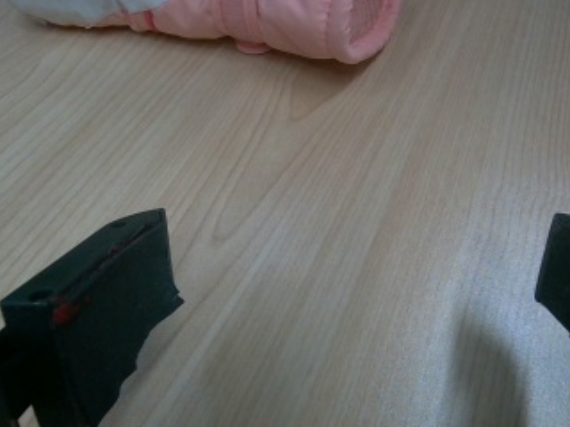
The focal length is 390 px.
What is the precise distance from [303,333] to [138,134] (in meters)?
0.106

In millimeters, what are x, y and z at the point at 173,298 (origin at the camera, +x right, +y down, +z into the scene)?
(-26, 20, 93)

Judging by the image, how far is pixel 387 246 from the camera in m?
0.122

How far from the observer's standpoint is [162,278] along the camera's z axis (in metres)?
0.088

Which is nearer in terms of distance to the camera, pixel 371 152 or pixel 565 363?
pixel 565 363

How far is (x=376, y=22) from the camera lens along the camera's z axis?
6.46 inches

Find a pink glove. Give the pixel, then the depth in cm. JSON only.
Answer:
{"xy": [298, 27], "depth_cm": 15.0}

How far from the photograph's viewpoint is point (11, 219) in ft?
0.473

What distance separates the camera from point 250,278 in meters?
0.121

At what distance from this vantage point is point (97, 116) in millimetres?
170

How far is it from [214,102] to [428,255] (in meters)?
0.108

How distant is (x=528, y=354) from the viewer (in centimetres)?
9.9

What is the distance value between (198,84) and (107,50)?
0.057m

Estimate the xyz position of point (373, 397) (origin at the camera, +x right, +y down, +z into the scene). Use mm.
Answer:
(23, 48, 99)

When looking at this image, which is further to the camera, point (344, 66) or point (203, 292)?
point (344, 66)

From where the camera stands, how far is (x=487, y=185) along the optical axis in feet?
0.425

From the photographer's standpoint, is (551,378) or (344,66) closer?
(551,378)

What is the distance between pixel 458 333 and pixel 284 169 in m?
0.080
